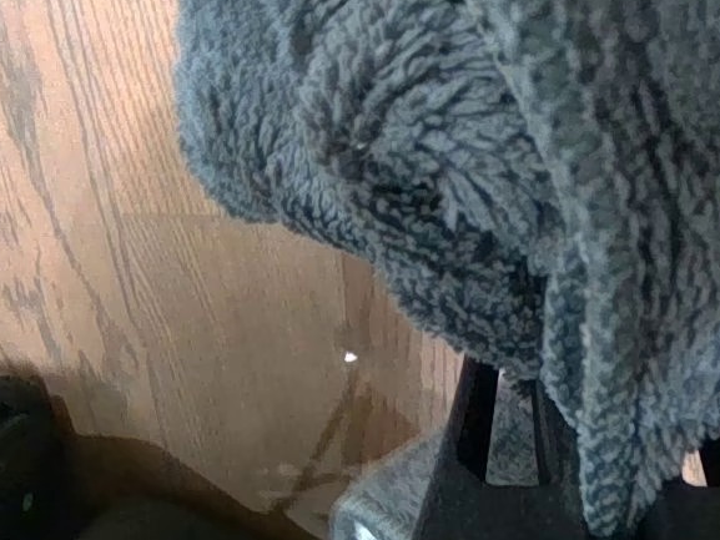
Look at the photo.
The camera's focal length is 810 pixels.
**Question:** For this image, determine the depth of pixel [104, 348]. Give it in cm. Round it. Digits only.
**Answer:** 55

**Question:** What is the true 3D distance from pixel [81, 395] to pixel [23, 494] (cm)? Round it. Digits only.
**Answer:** 7

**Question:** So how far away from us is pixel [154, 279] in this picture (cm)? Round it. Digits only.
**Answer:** 52

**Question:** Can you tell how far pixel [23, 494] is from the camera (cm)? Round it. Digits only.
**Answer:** 53

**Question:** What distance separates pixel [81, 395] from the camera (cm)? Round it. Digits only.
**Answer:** 56

